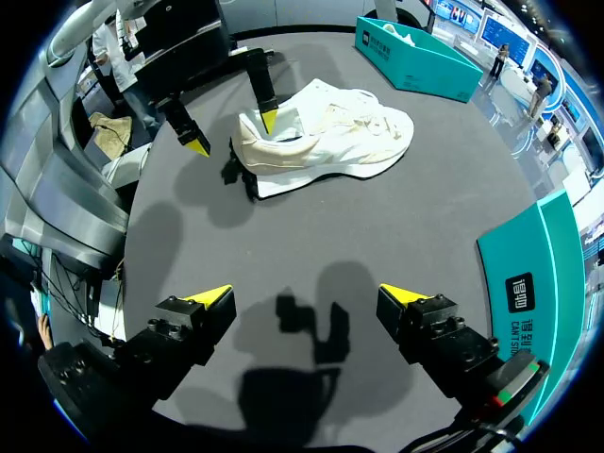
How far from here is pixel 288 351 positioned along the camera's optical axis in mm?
200

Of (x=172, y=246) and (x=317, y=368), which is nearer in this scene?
(x=317, y=368)

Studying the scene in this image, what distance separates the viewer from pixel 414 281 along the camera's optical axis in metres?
0.229

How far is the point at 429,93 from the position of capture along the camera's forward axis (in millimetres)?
407

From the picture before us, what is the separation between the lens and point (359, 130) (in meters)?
0.231

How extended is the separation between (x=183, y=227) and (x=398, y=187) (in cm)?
33.8

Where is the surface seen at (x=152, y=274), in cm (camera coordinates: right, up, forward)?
(-24.0, -8.8, 23.5)

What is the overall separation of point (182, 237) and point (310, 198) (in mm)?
200

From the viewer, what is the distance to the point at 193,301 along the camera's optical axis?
0.076 meters

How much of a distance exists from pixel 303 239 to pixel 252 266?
2.94 inches

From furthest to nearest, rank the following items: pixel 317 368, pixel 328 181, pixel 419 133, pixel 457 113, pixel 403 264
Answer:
pixel 457 113
pixel 419 133
pixel 328 181
pixel 403 264
pixel 317 368

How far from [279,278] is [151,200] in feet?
0.914

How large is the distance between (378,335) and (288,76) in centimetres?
57.2

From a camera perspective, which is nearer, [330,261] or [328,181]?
[330,261]

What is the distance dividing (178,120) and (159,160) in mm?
230

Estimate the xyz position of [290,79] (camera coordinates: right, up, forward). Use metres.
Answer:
(-0.041, 0.348, 0.419)

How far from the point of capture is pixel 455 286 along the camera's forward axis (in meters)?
0.220

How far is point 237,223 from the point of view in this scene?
0.268m

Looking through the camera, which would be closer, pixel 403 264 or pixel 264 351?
pixel 264 351

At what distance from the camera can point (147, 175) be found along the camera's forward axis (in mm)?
313

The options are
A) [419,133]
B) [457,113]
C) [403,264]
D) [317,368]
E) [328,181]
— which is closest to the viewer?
[317,368]

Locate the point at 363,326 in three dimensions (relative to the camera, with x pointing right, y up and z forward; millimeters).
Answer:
(70, -132, 210)

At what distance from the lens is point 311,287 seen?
0.232 metres
